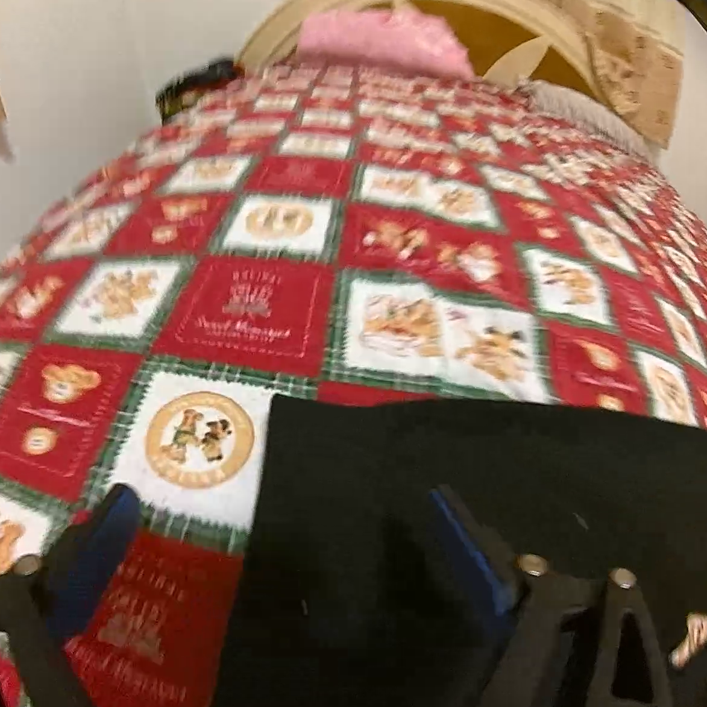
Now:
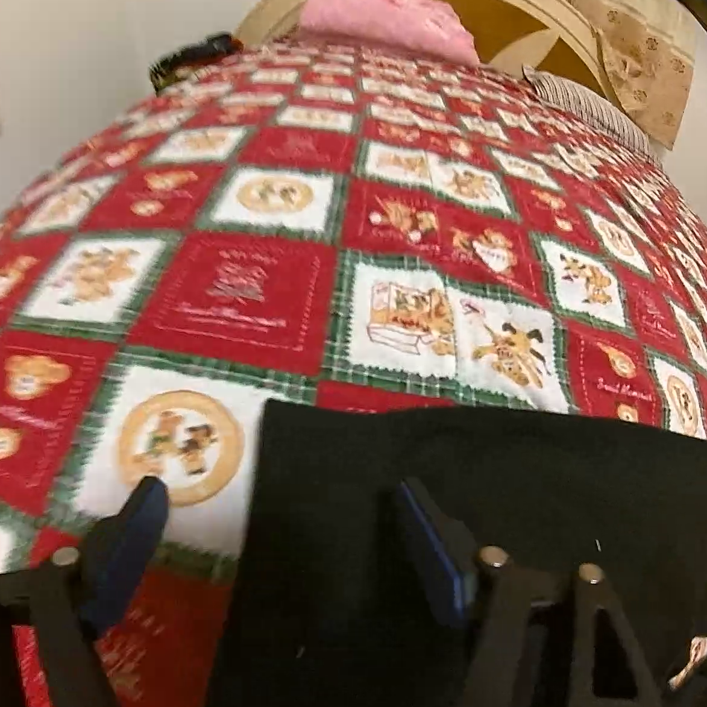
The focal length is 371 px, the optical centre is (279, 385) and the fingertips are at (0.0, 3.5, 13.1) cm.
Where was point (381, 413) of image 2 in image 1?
[373, 406]
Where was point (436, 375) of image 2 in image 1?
[422, 374]
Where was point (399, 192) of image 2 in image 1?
[392, 213]
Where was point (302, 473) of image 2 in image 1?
[304, 457]
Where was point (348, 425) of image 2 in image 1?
[343, 416]
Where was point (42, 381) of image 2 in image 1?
[76, 387]
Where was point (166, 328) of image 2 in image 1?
[185, 340]
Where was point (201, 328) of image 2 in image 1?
[215, 339]
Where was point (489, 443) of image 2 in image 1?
[476, 436]
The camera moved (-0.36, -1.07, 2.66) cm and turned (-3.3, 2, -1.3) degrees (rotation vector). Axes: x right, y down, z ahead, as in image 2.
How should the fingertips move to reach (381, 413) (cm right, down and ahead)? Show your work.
Same point in image 1: (373, 406)
Lens distortion: small
Corrected for the turn = (373, 406) rotated by (3.3, -2, 1.3) degrees = (359, 386)
Shift in y = 386 - 413 = -27 px
Pixels from centre = 386 - 385 = 1 px
Depth = (focal length × move down - pixels from centre × move ahead) / shift = (371 × (-1.07) - 1 × 2.66) / (-27) = (-396.97 - 2.66) / (-27) = -399.63 / (-27) = 14.8 cm
Right of the camera = (x - centre x) × depth / focal length = (381 - 279) × 14.8 / 371 = 4.1 cm
Down from the camera = (y - centre y) × depth / focal length = (413 - 385) × 14.8 / 371 = 1.1 cm
Offset = (right, down, depth) - fingertips = (4.1, 1.1, 14.8) - (0.0, 3.5, 13.1) = (4.1, -2.4, 1.7) cm
Is that point where the fingertips would close? no
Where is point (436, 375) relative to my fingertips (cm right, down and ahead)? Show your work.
Same point in image 1: (422, 374)
Lens distortion: small
Corrected for the turn = (422, 374) rotated by (3.3, -2, 1.3) degrees = (408, 356)
Shift in x = 408 - 436 = -28 px
Pixels from centre = 408 - 279 = 129 px
Depth = (focal length × move right - pixels from centre × move ahead) / shift = (371 × (-0.36) - 129 × 2.66) / (-28) = (-133.56 - 343.14) / (-28) = -476.7 / (-28) = 17.0 cm
Right of the camera ≈ 7.7 cm
Down from the camera ≈ -0.5 cm
Offset = (right, down, depth) - fingertips = (7.7, -0.5, 17.0) - (0.0, 3.5, 13.1) = (7.7, -4.0, 3.9) cm
Is that point where the fingertips would close? no
